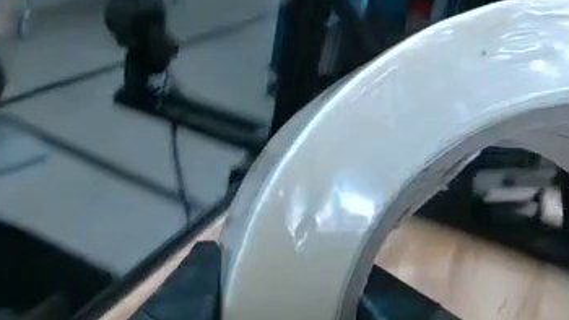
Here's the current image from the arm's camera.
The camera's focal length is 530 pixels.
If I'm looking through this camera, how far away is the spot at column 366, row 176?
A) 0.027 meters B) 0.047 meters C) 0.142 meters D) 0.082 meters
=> D
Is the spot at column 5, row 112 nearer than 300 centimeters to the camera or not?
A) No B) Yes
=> B
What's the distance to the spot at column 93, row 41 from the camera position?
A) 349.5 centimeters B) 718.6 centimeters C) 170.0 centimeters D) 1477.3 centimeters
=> A
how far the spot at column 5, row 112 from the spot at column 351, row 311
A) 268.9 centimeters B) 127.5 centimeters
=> A
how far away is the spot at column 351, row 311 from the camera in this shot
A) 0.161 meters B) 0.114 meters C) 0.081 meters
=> C
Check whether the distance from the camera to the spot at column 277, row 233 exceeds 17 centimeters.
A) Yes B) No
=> B
